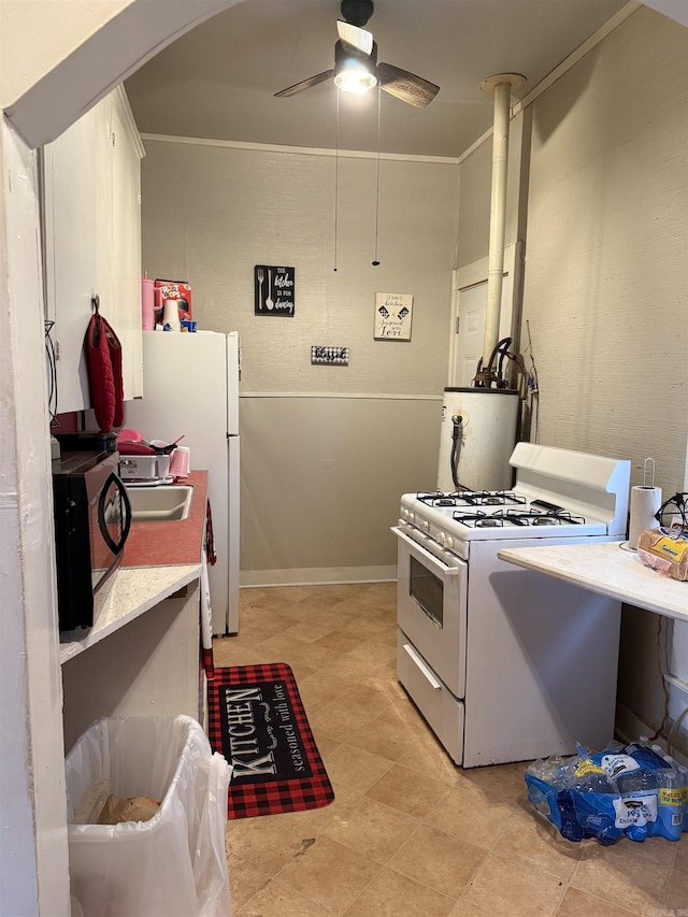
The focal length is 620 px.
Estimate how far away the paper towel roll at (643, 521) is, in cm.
200.2
